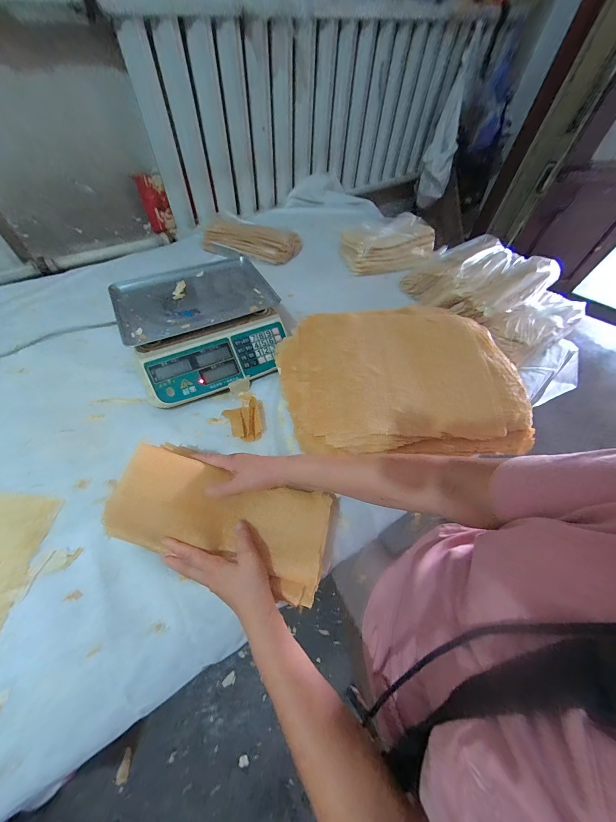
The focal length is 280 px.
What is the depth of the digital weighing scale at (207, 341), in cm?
66.2
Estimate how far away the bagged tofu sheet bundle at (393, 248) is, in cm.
91.8
